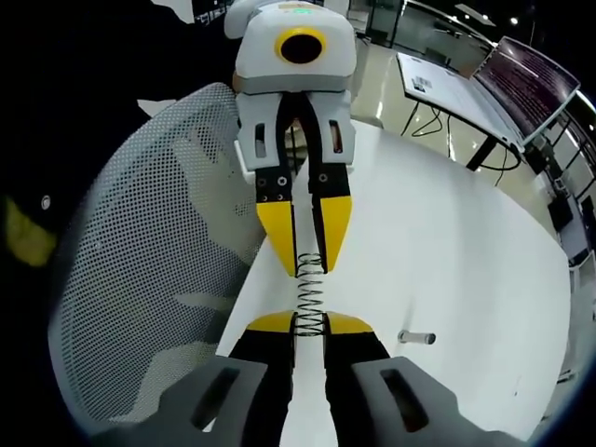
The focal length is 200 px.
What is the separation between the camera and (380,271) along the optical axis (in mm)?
228

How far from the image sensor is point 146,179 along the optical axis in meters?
0.13

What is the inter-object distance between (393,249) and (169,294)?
277mm

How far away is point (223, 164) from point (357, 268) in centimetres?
19.5

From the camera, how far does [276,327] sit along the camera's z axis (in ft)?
0.30

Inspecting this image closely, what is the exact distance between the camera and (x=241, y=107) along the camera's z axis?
0.11m

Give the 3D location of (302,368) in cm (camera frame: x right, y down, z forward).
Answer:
(-0.4, 15.3, 17.5)

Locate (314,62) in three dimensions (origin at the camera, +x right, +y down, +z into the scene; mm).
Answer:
(5, -102, 91)

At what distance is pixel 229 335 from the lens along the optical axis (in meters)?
0.19

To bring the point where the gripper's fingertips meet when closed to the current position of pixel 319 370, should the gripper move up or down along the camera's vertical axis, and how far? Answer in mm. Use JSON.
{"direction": "down", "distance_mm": 93}

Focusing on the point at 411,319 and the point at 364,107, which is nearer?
the point at 411,319

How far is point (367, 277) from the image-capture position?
0.22 meters

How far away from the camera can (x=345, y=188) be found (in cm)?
12.4

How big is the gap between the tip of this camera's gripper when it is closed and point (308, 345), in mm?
91

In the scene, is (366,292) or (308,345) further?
(366,292)

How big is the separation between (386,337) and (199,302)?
226 mm

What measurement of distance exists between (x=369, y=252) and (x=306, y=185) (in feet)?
0.43

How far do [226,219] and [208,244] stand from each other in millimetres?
38

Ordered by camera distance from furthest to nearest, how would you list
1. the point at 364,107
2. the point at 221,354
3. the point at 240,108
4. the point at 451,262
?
the point at 364,107, the point at 451,262, the point at 221,354, the point at 240,108

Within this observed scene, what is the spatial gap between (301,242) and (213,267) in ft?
0.37

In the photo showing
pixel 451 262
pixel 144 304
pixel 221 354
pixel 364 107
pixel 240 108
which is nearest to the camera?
pixel 240 108

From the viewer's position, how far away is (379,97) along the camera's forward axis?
1887 millimetres

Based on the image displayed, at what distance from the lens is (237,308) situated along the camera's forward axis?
8.04 inches

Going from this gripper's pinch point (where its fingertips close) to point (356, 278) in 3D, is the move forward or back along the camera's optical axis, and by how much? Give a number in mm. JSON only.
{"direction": "forward", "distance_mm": 98}

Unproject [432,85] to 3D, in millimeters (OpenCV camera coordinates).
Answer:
(229, -258, 230)

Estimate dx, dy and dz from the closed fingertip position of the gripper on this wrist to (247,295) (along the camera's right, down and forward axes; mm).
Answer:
(-72, 17, 86)

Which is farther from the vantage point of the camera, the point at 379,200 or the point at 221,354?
the point at 379,200
